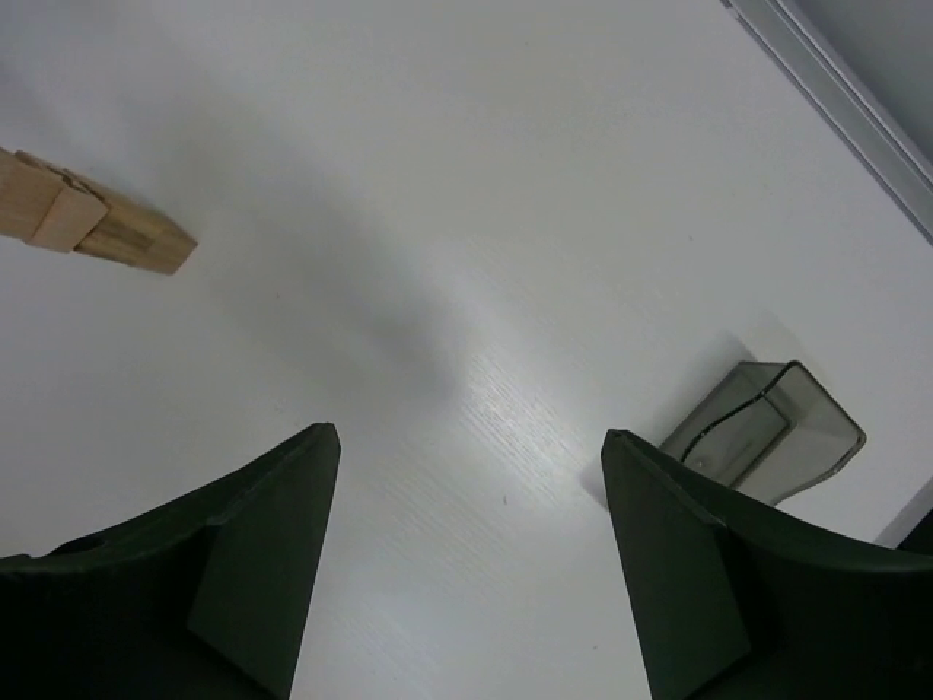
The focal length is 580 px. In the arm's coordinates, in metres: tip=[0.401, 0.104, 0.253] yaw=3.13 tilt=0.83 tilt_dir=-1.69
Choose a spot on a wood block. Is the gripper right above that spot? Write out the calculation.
Wood block: at (31, 188)
Spot straight below the gripper: (428, 377)
Offset right in the picture ≈ -0.165 m
Offset up in the picture ≈ 0.089 m
Picture right, in the arm's axes = (cos(yaw), sin(yaw)) = (cos(3.13), sin(3.13)) = (-1.000, 0.012)
Picture up, in the arm's axes = (-sin(yaw), cos(yaw)) = (-0.012, -1.000)
Move = offset right * picture right + offset up * picture up = -0.165 * (-1.000, 0.012) + 0.089 * (-0.012, -1.000) = (0.164, -0.091) m
Goal = tip + move = (0.401, 0.104) + (0.164, -0.091) = (0.565, 0.013) m
Length of the move = sqrt(0.164^2 + (-0.091)^2) = 0.188 m
Lined up (within 0.02 m)? 0.188 >= 0.02, so no
